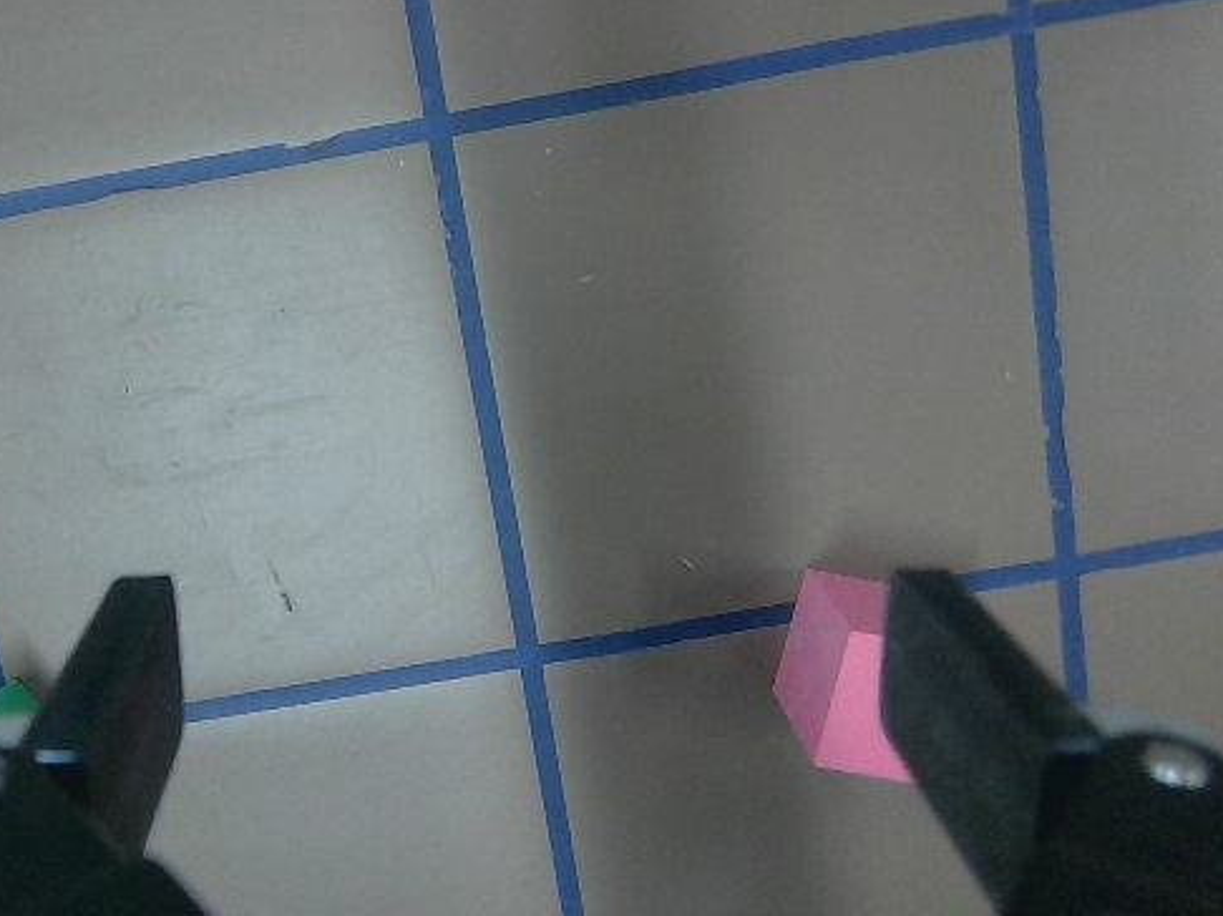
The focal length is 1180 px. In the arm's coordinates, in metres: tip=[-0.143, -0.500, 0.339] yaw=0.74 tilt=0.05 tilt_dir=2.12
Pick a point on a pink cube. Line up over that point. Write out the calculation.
Pink cube: pixel (831, 665)
Where the gripper would land: (485, 273)
Error right in the picture ≈ 0.133 m
Error up in the picture ≈ -0.151 m
Picture right, in the arm's axes = (cos(yaw), sin(yaw)) = (cos(0.74), sin(0.74)) = (0.738, 0.674)
Picture up, in the arm's axes = (-sin(yaw), cos(yaw)) = (-0.674, 0.738)
Move = error right × picture right + error up × picture up = 0.133 × (0.738, 0.674) + (-0.151) × (-0.674, 0.738) = (0.200, -0.022) m
New position = tip + move = (-0.143, -0.500) + (0.200, -0.022) = (0.057, -0.522) m
Length of the move = √(0.200² + (-0.022)²) = 0.201 m
Lined up before moving (within 0.02 m)? 0.201 ≥ 0.02, so no
